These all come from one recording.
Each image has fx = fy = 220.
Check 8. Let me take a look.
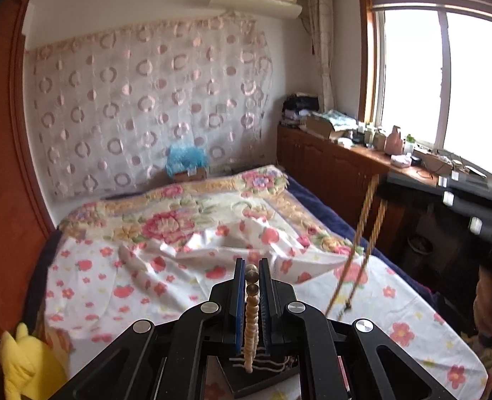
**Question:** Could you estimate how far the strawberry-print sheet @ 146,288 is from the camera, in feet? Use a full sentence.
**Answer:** The camera sees the strawberry-print sheet @ 146,288 at a depth of 2.1 ft.

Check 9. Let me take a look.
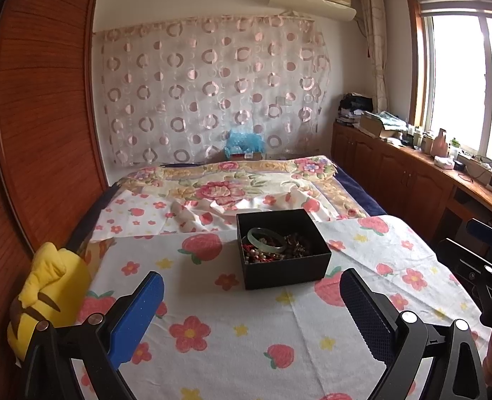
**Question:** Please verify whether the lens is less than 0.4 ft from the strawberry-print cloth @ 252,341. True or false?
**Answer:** False

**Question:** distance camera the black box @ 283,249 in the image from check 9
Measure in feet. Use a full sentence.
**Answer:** The black box @ 283,249 in the image from check 9 is at a depth of 1.2 ft.

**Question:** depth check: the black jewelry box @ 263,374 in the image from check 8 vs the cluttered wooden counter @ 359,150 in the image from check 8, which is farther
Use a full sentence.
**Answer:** Looking at the black jewelry box @ 263,374 in the image from check 8 and the cluttered wooden counter @ 359,150 in the image from check 8, the one further back is the cluttered wooden counter.

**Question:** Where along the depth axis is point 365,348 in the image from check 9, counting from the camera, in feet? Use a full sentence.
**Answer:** As far as I can tell, point 365,348 in the image from check 9 is 0.7 ft from the camera.

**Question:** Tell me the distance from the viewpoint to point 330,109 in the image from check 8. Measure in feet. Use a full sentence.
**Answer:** The estimated depth of point 330,109 in the image from check 8 from the camera is 6.2 ft.

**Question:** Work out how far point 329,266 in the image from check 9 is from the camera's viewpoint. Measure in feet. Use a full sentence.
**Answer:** In camera coordinates, point 329,266 in the image from check 9 has a depth of 1.1 ft.

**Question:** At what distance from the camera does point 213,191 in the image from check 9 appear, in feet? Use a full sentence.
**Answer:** Looking through the camera, point 213,191 in the image from check 9 is about 3.9 ft away.

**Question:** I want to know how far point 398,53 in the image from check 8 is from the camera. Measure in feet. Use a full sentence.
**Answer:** The z-distance from the camera to point 398,53 in the image from check 8 is 4.0 ft.

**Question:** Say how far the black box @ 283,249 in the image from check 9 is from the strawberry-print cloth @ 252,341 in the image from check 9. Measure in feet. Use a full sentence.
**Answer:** The strawberry-print cloth @ 252,341 in the image from check 9 lies at a distance from the black box @ 283,249 in the image from check 9 of about 0.5 ft.

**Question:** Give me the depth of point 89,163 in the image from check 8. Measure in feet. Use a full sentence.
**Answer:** The depth at point 89,163 in the image from check 8 is 5.1 ft.

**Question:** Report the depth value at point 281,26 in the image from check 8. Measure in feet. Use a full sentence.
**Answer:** Point 281,26 in the image from check 8 sits 5.6 ft from the camera.

